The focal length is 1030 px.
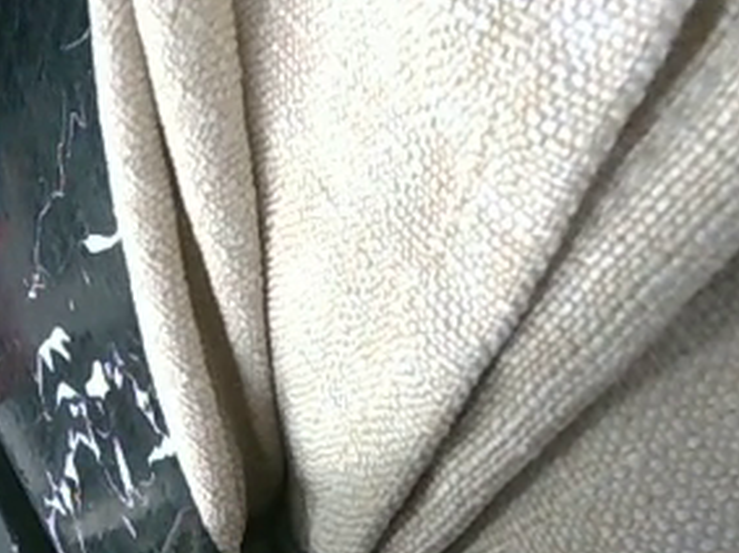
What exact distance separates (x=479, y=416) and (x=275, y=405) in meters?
0.033

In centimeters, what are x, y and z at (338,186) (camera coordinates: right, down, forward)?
(-0.3, -0.9, 10.1)

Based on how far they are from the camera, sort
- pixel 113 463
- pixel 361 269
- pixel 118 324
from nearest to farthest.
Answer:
pixel 361 269, pixel 118 324, pixel 113 463

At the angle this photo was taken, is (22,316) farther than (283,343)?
Yes

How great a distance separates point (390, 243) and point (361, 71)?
1.6cm

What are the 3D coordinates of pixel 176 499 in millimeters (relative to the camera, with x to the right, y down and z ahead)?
(-39, 45, 199)

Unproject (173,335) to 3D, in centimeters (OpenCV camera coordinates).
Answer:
(-2.3, 0.7, 11.9)

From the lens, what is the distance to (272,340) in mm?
115

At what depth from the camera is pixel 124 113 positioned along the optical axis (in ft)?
0.393

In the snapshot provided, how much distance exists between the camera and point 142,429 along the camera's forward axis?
0.203m

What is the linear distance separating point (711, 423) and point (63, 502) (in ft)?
0.698

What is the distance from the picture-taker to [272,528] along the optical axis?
0.412ft

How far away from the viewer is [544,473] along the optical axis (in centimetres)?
9.7

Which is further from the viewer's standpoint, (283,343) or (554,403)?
(283,343)

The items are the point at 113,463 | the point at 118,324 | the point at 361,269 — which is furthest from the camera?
the point at 113,463

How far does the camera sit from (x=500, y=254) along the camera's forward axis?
8.6cm

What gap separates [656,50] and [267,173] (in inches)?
1.91

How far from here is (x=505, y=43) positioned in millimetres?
81

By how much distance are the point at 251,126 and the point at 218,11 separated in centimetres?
1.2

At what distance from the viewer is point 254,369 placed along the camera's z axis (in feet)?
0.386

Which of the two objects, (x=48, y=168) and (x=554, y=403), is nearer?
(x=554, y=403)

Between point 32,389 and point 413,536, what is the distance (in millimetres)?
174

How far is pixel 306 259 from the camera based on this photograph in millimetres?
107
